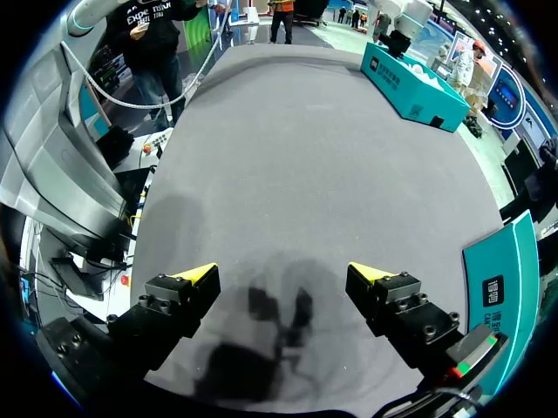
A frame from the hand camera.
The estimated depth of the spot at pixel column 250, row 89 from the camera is 44.4 centimetres.
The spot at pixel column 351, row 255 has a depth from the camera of 23.9 centimetres.
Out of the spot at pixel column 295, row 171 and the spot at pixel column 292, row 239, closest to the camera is the spot at pixel column 292, row 239.
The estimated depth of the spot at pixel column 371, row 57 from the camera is 47.9 centimetres.
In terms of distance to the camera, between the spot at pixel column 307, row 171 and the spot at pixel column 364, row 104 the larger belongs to the spot at pixel column 364, row 104.
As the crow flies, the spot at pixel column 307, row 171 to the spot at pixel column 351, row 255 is 15.4 centimetres.
